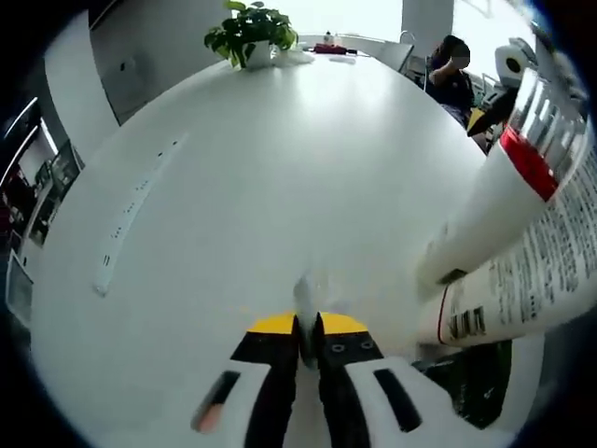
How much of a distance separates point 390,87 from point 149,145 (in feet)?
2.059

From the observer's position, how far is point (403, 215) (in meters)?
0.173

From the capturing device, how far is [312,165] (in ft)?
0.705

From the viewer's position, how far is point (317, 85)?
1.306ft

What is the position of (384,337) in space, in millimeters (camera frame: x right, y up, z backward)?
(59, -81, -116)

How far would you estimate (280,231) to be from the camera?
0.553 feet

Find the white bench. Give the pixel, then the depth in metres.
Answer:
[261,167], 0.217 metres

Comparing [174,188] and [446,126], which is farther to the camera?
[446,126]

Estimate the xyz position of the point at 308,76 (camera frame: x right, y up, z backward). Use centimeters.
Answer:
(1.8, 43.8, -46.2)

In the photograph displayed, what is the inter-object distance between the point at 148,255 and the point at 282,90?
0.427m

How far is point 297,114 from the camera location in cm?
29.5

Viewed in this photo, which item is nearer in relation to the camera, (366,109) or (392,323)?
(392,323)

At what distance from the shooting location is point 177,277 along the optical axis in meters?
0.146

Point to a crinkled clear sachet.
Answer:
(306,312)

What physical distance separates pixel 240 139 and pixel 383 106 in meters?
0.287

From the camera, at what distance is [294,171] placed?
210 millimetres

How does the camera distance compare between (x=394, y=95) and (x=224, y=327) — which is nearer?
(x=224, y=327)

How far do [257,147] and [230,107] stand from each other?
0.192m

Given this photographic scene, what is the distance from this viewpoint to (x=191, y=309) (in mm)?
131
